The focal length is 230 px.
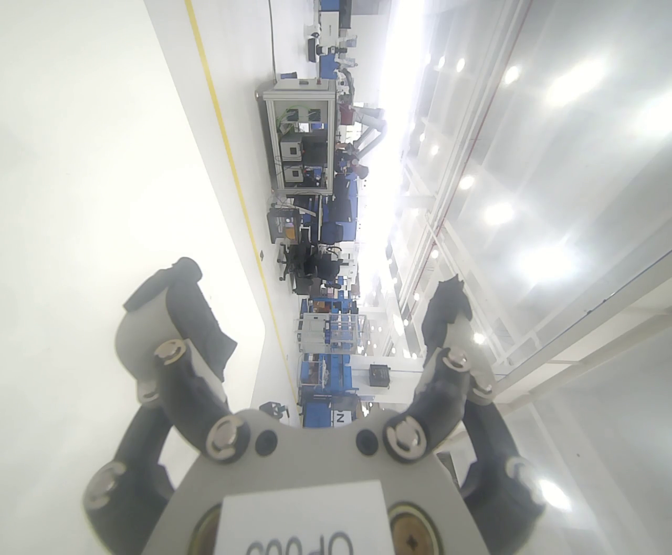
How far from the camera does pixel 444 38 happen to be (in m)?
4.944

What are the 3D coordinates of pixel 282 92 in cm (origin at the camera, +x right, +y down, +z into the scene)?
(-45.8, -207.9, 265.3)

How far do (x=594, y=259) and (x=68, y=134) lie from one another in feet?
15.715

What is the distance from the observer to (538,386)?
14.739ft

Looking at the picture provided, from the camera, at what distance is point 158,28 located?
48.88 inches

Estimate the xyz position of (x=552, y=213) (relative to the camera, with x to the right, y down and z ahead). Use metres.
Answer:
(3.454, -0.937, 3.529)

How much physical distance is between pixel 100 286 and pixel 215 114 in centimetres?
211.1

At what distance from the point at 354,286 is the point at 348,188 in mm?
3388

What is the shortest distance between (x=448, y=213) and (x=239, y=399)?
6503mm

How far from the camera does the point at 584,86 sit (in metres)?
2.999

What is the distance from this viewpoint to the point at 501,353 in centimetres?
490.6

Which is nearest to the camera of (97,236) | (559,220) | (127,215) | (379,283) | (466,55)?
(97,236)

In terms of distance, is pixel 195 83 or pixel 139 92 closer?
pixel 139 92

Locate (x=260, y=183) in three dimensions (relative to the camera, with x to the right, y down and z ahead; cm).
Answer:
(-77.9, -113.8, 289.0)

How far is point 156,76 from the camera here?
35.0cm

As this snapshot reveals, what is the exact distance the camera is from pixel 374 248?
21.413ft

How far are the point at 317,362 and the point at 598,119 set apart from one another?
266.85 inches

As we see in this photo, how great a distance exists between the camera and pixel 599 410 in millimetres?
3628

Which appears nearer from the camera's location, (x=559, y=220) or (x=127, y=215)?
(x=127, y=215)

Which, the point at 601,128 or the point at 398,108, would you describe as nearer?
the point at 601,128

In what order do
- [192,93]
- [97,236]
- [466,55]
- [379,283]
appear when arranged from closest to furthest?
[97,236], [192,93], [466,55], [379,283]

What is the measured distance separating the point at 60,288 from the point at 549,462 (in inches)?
265.86

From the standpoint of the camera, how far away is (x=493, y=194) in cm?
454.4
